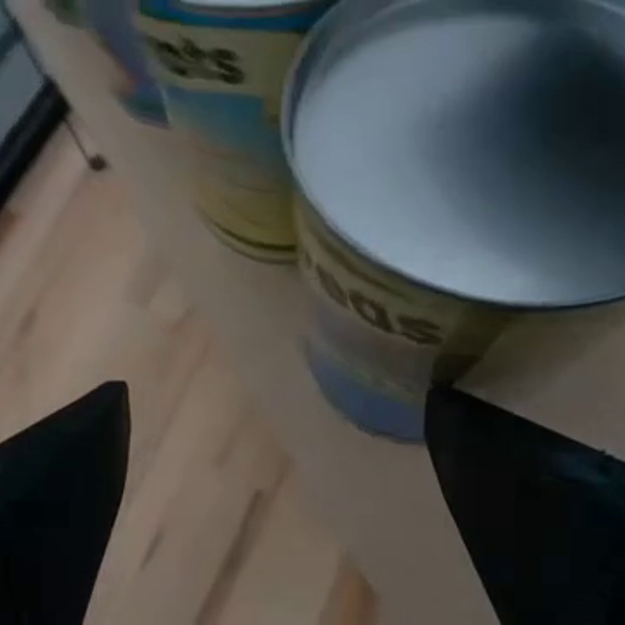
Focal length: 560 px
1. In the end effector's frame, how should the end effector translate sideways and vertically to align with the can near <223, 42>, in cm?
The in-plane displacement from the gripper axis to the can near <223, 42> amounts to 1.3 centimetres to the left and 6.9 centimetres up.
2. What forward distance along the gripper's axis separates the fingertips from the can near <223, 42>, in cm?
The can near <223, 42>: 2.5 centimetres.
